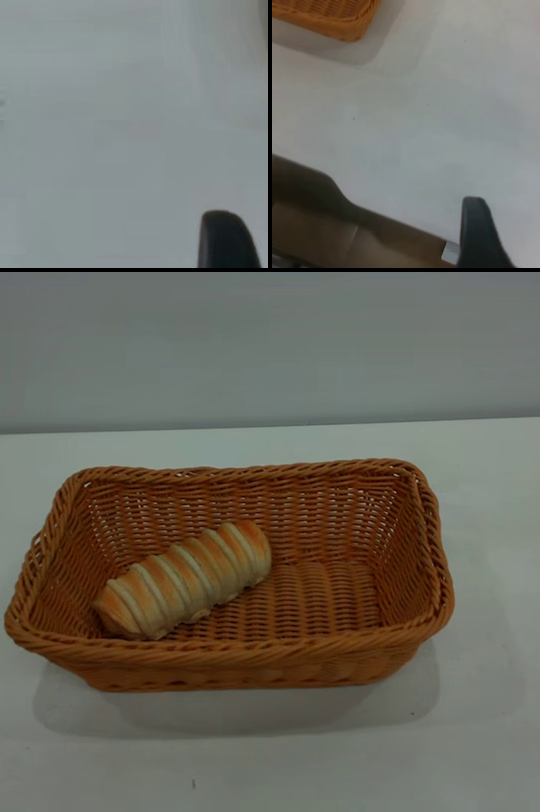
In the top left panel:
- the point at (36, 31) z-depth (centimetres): 57
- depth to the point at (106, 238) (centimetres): 50
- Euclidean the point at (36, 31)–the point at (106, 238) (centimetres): 20
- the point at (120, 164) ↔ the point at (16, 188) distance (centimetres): 9
